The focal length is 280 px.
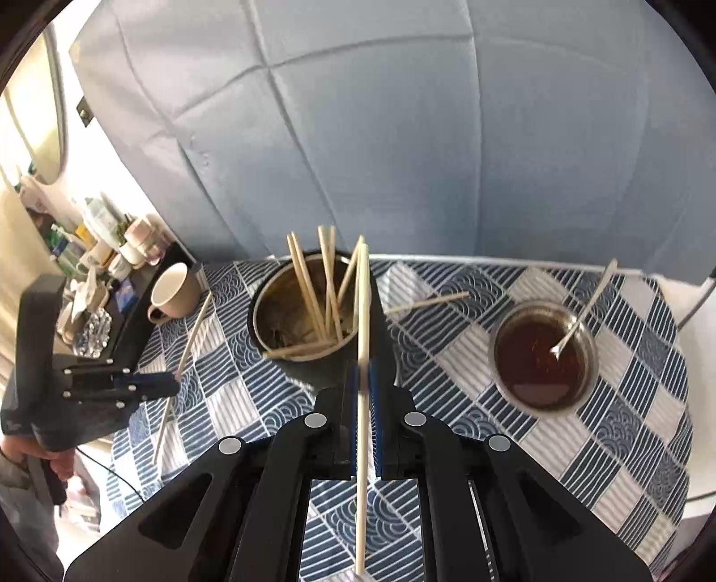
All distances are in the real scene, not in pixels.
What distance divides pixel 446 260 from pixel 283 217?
25.6cm

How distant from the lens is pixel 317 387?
0.216m

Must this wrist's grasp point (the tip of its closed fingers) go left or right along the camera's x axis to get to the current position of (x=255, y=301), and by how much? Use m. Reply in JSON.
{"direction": "left", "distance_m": 0.087}

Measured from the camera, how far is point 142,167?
341 millimetres

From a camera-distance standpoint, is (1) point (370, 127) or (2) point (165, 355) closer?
(1) point (370, 127)

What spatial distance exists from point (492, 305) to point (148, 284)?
0.632 m

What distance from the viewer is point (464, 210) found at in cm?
31.7

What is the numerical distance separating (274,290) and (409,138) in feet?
0.683

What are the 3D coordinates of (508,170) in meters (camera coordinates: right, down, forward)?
(0.169, -0.143, 0.251)

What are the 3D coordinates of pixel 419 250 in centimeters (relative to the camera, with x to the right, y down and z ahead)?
(9.4, -7.1, 40.0)

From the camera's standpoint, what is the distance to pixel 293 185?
0.339 meters

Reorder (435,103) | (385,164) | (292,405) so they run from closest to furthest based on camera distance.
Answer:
(435,103) < (385,164) < (292,405)

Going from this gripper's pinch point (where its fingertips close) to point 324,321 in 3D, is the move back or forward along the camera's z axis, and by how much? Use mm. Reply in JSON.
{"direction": "forward", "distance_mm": 125}

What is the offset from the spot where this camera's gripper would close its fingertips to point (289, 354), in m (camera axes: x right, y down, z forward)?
(-0.049, 0.004, 0.061)

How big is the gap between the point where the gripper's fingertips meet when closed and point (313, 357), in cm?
5.9

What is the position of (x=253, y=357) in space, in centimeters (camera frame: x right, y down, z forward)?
(-15.3, 8.8, 38.1)

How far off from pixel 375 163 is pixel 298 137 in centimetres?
9.5

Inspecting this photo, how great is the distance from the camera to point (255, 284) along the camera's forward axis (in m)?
0.466

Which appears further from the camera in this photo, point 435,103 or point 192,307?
point 192,307

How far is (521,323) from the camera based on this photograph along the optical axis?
294mm

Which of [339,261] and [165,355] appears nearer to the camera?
[339,261]

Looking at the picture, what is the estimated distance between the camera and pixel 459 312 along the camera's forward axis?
350mm

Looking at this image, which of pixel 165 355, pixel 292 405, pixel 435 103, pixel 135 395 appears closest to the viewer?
pixel 135 395

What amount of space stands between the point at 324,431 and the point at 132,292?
0.592m

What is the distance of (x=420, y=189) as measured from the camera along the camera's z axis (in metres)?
0.307

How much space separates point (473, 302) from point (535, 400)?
0.519ft

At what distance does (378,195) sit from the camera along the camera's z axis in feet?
1.084
